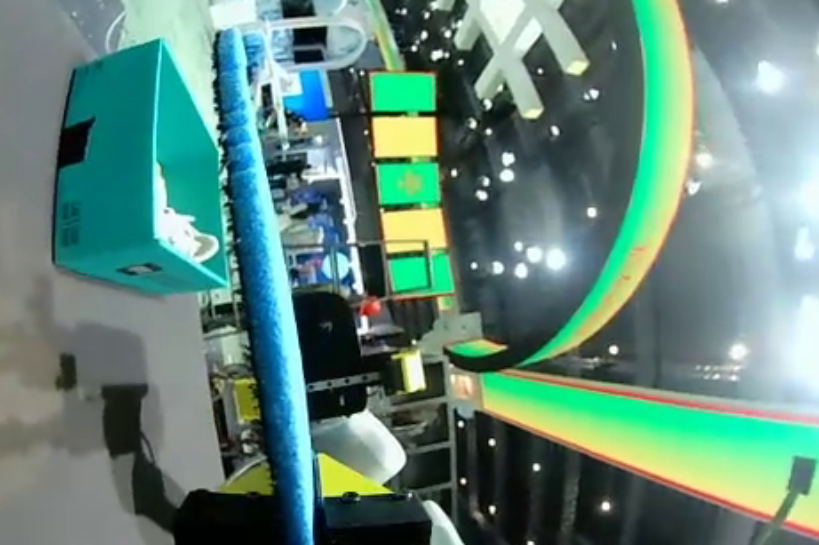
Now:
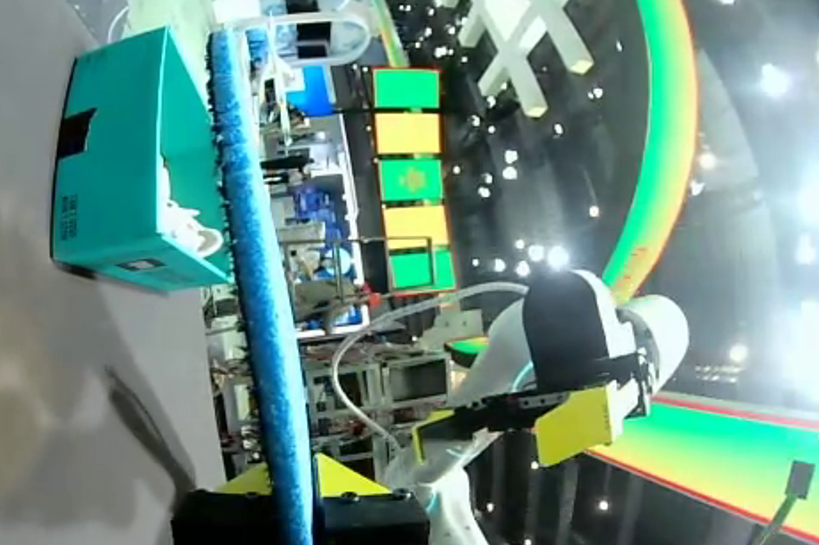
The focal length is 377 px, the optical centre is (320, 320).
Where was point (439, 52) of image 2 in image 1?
[435, 55]
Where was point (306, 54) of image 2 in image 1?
[303, 58]
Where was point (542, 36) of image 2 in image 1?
[537, 38]
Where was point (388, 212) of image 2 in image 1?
[386, 215]
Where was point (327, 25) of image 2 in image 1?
[323, 30]
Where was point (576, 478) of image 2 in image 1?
[578, 479]
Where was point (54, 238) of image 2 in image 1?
[56, 245]
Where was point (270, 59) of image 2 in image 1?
[267, 64]
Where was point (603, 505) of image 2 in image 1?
[605, 505]
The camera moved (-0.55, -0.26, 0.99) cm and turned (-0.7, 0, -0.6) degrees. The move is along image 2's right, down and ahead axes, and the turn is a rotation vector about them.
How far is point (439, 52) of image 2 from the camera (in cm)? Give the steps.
In image 1: (435, 55)
Lens distortion: too large to triangulate
Estimated depth: about 579.4 cm
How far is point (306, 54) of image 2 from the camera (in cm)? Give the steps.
In image 1: (303, 58)
Lens distortion: too large to triangulate
Estimated depth: about 517.0 cm
